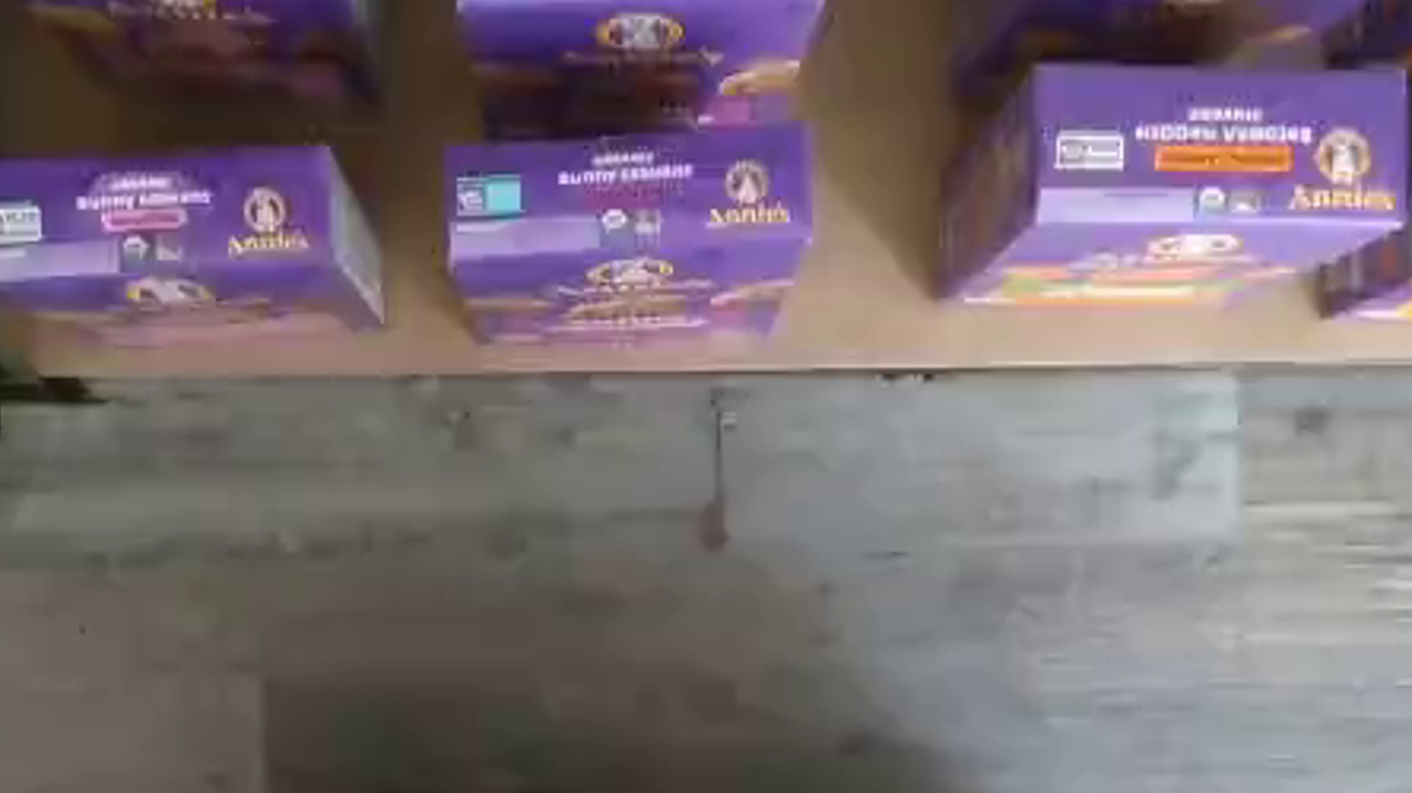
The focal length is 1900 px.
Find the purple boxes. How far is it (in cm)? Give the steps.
Location: (633, 233)
Edges: (444, 240), (812, 225)
Size in the image = sqrt((812 - 444)^2 + (240 - 225)^2) = 368 px
Actual size: about 13.9 cm
Distance from the camera = focal length * actual size / size in the image = 1900 * 13.9 / 368 = 71.8 cm
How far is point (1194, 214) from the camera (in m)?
0.717
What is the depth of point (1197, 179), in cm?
71.4
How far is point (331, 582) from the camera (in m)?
1.000
